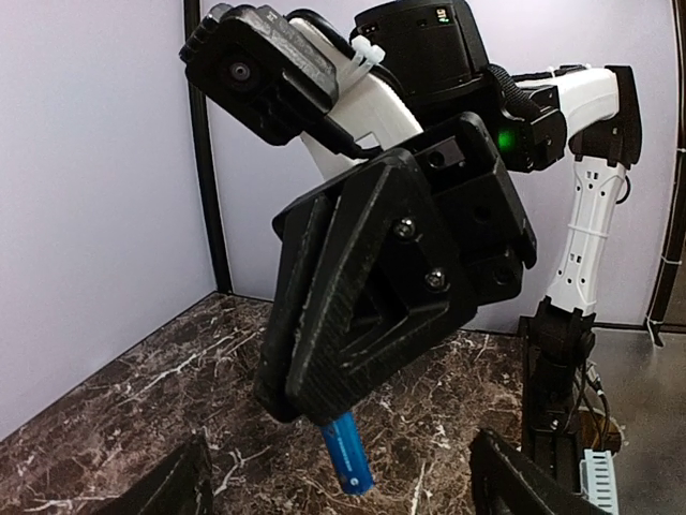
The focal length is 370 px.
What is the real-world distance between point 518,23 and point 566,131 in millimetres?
477

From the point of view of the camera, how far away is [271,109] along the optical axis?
122 millimetres

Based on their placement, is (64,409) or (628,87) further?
(64,409)

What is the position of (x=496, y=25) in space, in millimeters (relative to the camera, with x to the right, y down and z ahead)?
(292, -418, 523)

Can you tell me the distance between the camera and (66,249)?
1.797 feet

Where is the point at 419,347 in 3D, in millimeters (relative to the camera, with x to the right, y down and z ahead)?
(27, 28, 112)

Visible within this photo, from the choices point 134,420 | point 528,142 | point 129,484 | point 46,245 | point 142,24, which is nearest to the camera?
point 528,142

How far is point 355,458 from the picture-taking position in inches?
3.76

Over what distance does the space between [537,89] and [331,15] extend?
572 millimetres

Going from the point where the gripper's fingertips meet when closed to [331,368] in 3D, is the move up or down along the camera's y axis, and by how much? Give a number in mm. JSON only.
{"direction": "up", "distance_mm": 26}

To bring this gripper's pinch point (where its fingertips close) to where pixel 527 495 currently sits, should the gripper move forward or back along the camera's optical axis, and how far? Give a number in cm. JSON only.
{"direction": "back", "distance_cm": 3.4}

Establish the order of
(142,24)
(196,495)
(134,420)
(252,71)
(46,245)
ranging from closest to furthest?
(196,495)
(252,71)
(134,420)
(46,245)
(142,24)

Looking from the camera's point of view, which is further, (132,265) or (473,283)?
(132,265)

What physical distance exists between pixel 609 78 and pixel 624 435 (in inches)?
17.45

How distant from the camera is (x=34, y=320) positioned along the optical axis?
486 millimetres

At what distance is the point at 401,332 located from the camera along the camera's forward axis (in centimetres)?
11.4

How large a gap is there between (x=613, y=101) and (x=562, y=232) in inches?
14.29

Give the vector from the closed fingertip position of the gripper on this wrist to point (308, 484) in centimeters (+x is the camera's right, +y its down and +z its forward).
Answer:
(-3.3, 20.8, 28.1)

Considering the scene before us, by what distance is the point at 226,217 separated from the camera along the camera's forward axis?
0.913 metres

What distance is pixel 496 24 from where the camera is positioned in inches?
20.56

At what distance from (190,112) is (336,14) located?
1.381 feet

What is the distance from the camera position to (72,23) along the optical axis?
464 millimetres

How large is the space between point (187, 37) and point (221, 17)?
0.855 metres

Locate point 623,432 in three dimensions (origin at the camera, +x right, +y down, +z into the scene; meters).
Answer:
(0.392, 0.236, 0.351)

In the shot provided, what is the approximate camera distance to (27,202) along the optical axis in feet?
1.524

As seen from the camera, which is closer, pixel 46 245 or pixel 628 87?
pixel 628 87

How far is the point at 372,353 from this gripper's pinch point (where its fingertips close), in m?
0.030
